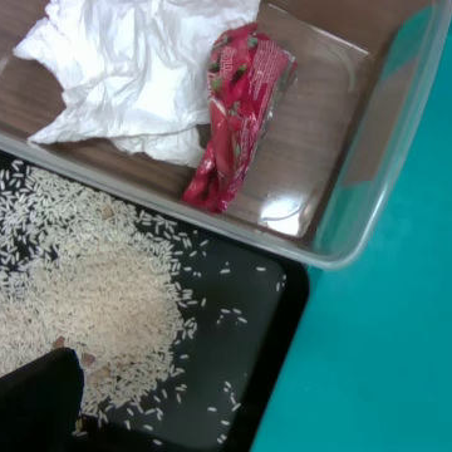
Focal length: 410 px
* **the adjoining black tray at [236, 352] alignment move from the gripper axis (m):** left: 0.031, then down: 0.142
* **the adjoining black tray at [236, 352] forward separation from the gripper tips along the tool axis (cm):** 15.7
